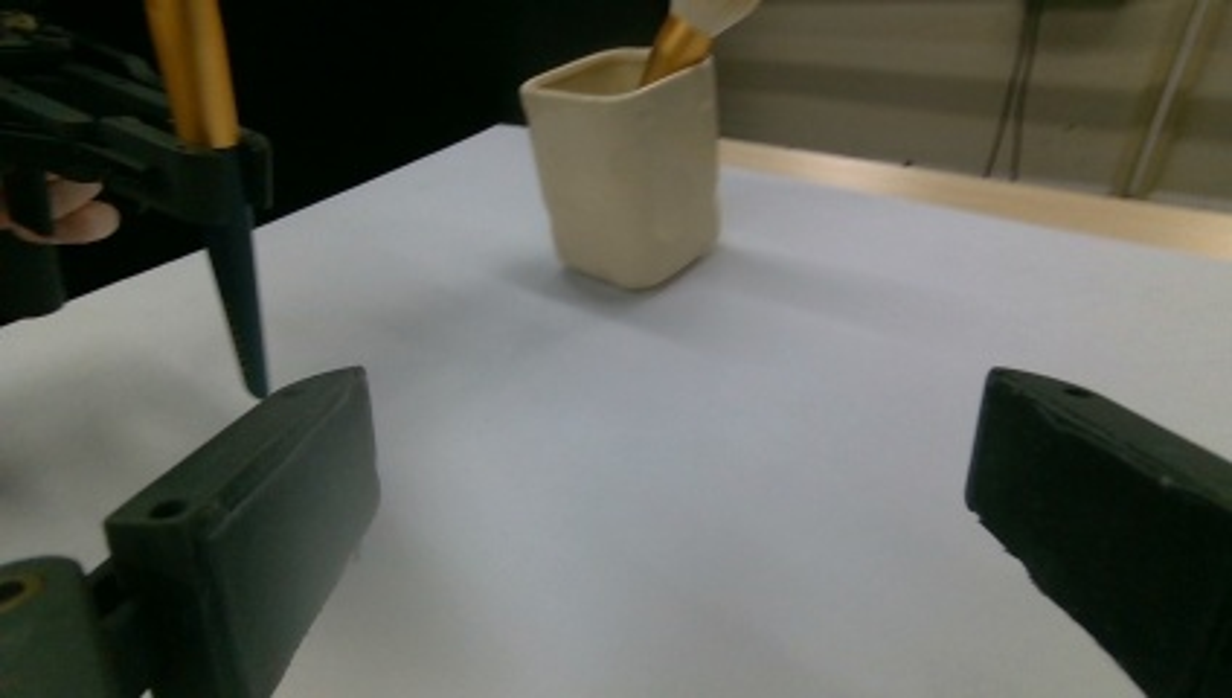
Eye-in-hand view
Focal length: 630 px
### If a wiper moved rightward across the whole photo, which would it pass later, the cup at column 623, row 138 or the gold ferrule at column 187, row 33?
the cup

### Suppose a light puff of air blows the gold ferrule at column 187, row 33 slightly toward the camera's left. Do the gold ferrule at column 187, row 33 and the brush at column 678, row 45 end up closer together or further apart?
further apart

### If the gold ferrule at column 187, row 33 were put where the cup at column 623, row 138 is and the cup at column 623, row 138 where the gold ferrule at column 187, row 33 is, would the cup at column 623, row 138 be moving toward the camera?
yes

